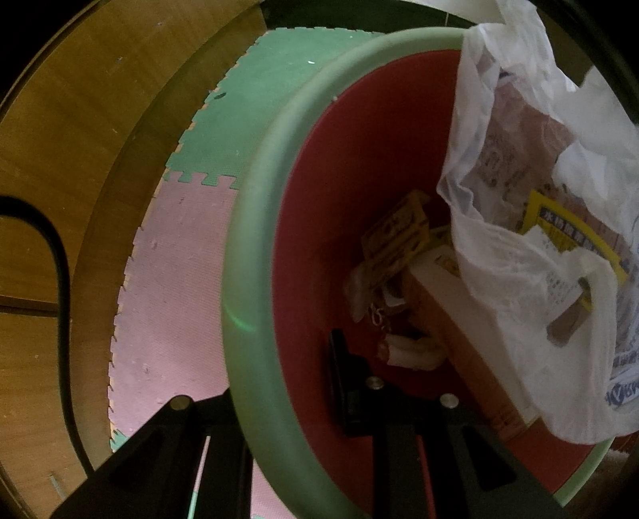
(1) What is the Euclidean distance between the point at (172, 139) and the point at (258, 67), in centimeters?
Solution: 25.6 cm
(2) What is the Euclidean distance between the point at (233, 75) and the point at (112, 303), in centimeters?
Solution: 54.2 cm
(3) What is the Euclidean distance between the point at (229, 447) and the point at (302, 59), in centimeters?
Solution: 61.9 cm
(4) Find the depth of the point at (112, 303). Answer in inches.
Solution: 13.4 in
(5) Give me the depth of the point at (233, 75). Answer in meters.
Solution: 0.411 m
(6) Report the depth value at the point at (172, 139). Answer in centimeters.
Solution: 37.2 cm
